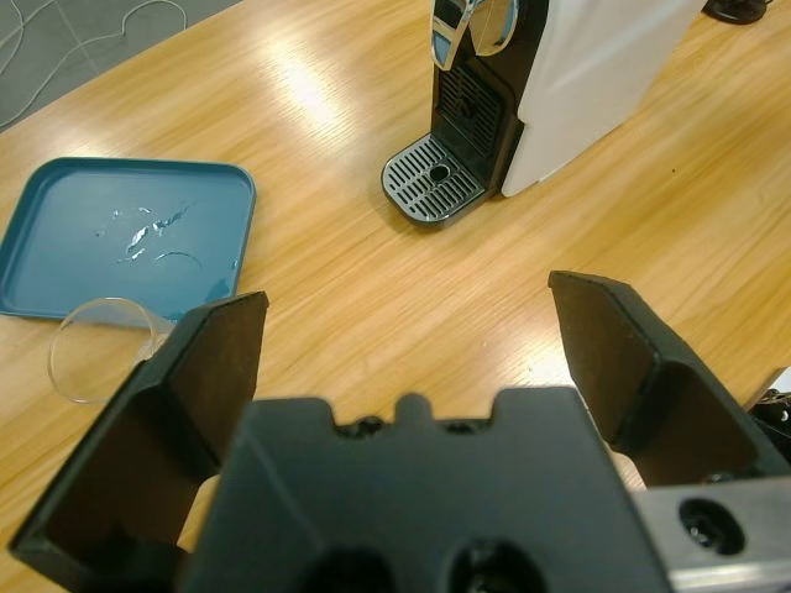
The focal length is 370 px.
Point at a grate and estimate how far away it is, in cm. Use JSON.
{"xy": [424, 178], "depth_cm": 34.5}
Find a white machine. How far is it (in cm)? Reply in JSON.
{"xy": [537, 77], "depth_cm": 22.3}
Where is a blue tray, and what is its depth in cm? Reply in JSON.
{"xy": [150, 234], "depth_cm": 35.3}
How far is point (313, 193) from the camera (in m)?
0.369
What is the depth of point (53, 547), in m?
0.049
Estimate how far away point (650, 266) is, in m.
0.343
